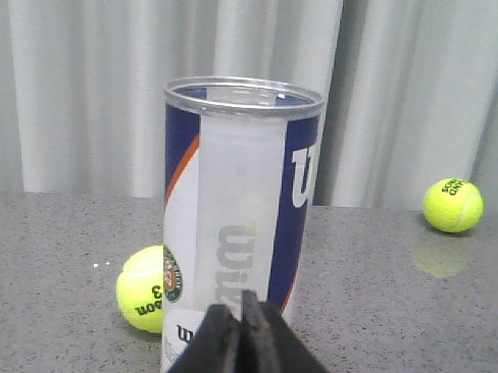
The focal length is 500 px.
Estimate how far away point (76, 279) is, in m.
0.462
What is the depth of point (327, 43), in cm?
59.1
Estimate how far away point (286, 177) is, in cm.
22.5
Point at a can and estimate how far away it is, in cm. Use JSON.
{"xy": [241, 135], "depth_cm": 21.1}
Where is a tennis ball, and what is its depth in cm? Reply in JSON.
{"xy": [454, 204], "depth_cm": 58.9}
